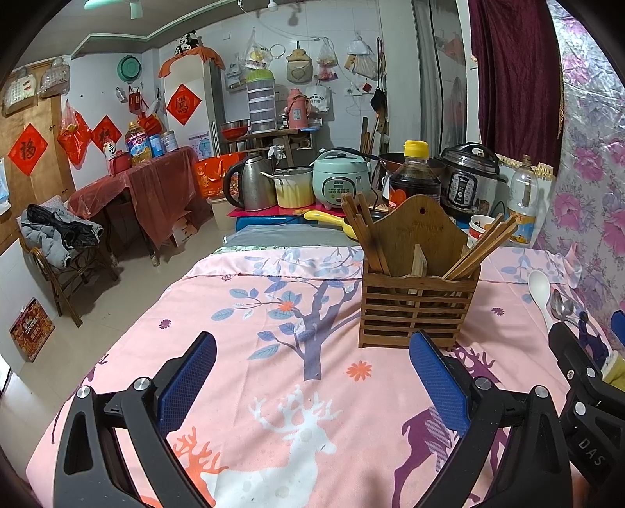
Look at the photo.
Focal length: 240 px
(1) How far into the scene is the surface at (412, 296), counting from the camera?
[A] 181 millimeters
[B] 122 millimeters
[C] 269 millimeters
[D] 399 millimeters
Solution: [C] 269 millimeters
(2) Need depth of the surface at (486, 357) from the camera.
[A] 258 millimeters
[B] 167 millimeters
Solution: [A] 258 millimeters
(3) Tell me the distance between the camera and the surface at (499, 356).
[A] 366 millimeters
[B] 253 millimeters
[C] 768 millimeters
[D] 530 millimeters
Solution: [B] 253 millimeters
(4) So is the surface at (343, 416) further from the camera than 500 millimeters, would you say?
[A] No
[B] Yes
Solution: [A] No
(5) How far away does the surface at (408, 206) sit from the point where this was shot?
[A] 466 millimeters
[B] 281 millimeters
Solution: [B] 281 millimeters
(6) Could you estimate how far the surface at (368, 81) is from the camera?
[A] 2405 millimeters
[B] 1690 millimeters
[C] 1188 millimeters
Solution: [B] 1690 millimeters
